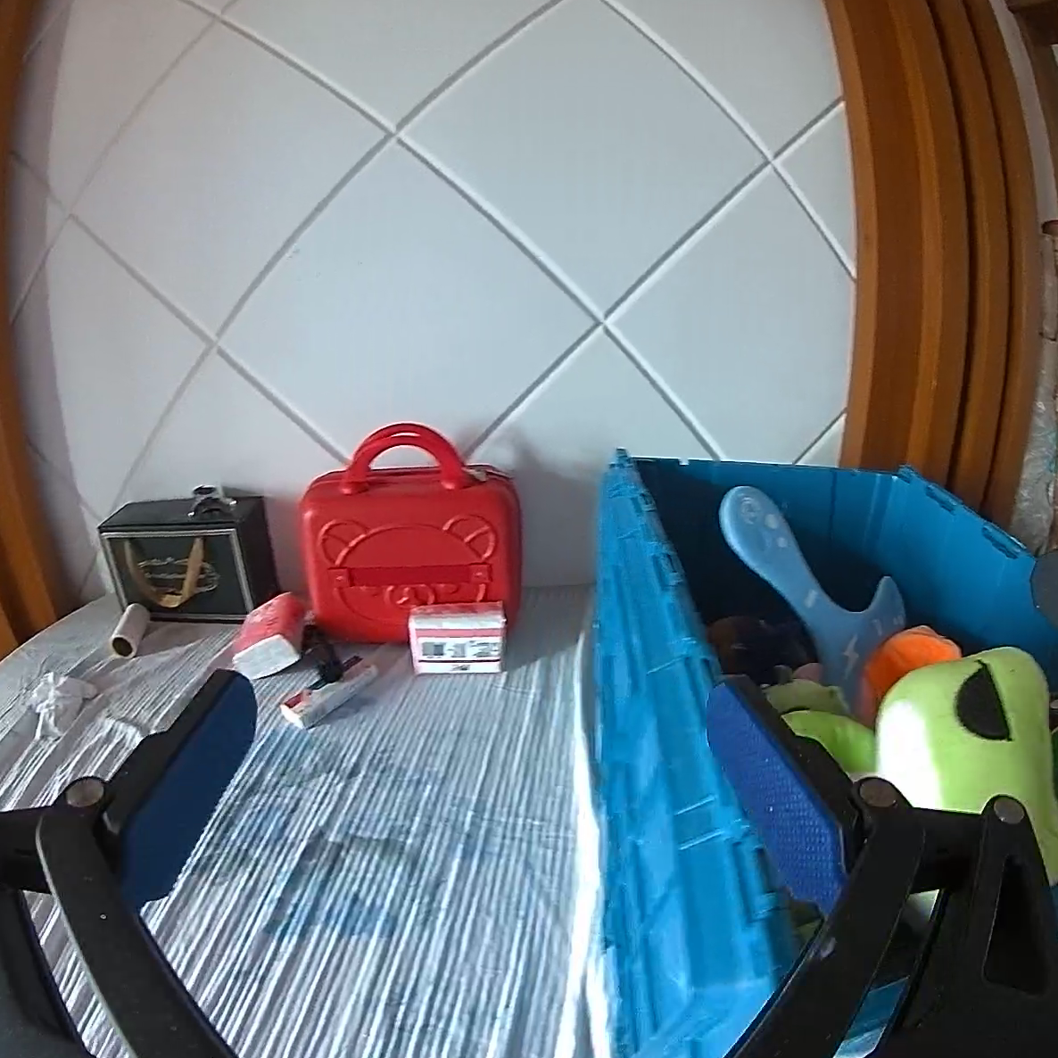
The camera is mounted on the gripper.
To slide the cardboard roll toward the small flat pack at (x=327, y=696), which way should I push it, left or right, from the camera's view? right
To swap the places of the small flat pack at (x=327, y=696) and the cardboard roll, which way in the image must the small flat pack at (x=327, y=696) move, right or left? left
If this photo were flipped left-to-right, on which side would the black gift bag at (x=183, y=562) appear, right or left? right
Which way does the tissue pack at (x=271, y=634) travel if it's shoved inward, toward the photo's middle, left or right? right
